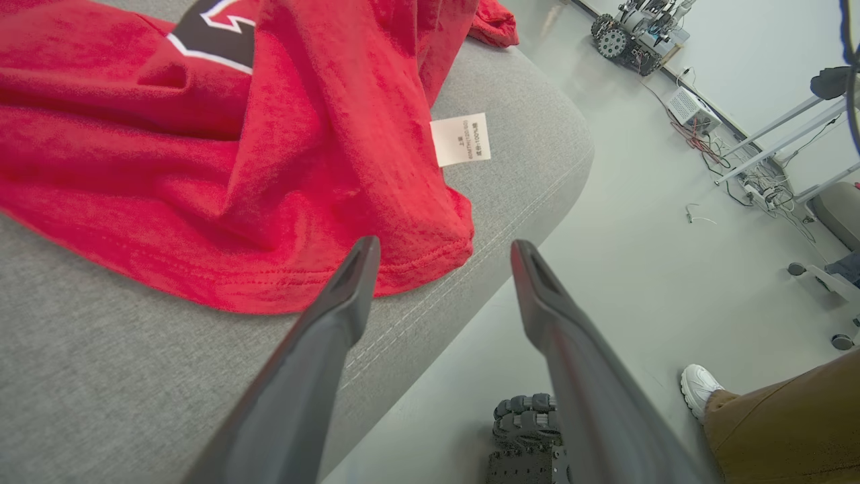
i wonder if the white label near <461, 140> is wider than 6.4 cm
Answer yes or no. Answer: no
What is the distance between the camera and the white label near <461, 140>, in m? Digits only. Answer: 0.181
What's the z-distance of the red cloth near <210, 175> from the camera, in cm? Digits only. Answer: 13.6
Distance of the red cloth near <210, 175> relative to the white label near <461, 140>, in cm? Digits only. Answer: 12.2
